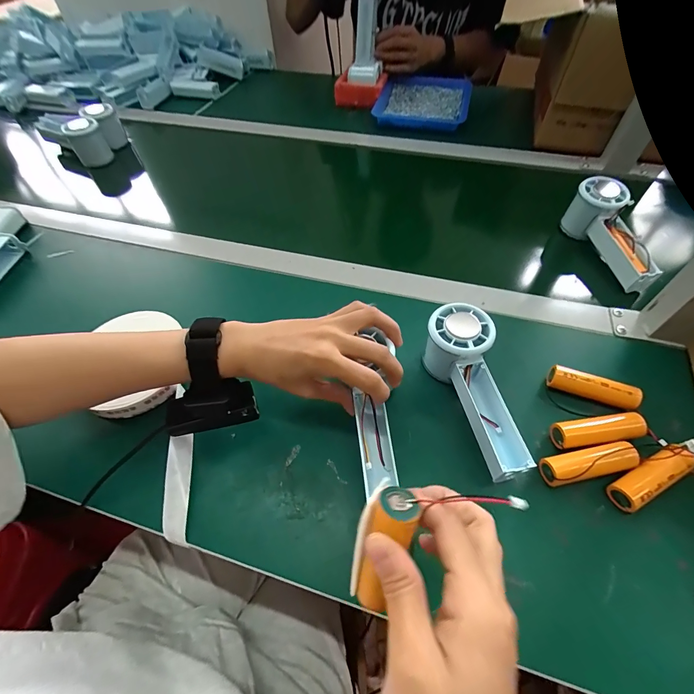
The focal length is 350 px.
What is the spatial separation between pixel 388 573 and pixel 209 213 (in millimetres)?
948

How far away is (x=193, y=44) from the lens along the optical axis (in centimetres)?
79.5

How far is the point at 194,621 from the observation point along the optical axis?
35.6cm

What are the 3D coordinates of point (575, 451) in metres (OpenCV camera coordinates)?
(0.189, 0.087, 0.287)

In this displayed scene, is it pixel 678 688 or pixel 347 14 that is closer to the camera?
pixel 678 688

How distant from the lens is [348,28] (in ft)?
2.68

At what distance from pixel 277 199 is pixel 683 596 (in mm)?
910

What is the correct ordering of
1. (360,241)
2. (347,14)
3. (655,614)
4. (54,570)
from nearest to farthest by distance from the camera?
(655,614) → (54,570) → (347,14) → (360,241)

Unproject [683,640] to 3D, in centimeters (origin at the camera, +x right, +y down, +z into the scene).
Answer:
(22.1, 19.2, 22.8)

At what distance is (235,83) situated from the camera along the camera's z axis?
82.4cm

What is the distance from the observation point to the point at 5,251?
46.1 cm

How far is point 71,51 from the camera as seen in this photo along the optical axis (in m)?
0.81

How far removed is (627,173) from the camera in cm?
54.9

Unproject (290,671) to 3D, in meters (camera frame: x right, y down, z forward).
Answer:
(-0.059, 0.339, 0.364)

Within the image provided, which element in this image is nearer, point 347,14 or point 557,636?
point 557,636

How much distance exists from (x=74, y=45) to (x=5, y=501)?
1.01 m

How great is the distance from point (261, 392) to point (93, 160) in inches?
23.89

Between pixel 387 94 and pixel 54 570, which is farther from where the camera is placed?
pixel 387 94

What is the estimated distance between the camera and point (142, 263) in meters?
0.47

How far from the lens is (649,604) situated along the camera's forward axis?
9.45 inches

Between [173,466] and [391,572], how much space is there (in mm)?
207

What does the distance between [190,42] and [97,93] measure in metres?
0.23

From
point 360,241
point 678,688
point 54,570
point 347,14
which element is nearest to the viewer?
point 678,688
